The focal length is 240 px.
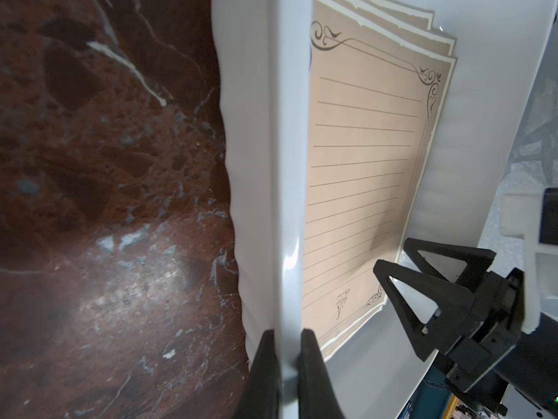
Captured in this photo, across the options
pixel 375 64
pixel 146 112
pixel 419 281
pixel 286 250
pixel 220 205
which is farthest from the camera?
pixel 419 281

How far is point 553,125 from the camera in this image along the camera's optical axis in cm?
44.3

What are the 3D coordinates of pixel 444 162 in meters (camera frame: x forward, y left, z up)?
(0.223, -0.162, 0.043)

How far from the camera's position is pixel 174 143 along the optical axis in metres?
0.10

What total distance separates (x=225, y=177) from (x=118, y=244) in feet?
0.18

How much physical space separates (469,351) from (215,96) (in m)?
0.23

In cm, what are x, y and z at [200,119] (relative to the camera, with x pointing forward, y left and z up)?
(10.8, 3.5, 3.8)

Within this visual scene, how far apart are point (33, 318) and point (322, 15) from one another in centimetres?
17.7

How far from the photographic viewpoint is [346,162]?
163 mm

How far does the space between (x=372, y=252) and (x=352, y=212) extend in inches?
2.51

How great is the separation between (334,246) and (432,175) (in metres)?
0.14

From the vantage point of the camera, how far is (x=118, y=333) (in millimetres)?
115

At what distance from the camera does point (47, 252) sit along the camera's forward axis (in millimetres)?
91

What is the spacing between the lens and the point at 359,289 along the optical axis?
0.24 metres

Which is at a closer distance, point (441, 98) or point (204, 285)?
point (204, 285)

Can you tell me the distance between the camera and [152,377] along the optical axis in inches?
5.27

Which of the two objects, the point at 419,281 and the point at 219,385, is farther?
the point at 419,281

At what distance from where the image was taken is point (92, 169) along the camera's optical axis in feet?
0.30

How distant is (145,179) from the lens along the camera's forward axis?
0.10 meters

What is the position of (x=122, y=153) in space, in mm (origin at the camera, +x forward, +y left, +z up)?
(95, 61, 20)

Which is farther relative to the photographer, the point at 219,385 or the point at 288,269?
the point at 219,385

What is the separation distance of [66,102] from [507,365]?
29.1 cm

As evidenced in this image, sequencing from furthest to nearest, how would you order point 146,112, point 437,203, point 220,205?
point 437,203 > point 220,205 > point 146,112
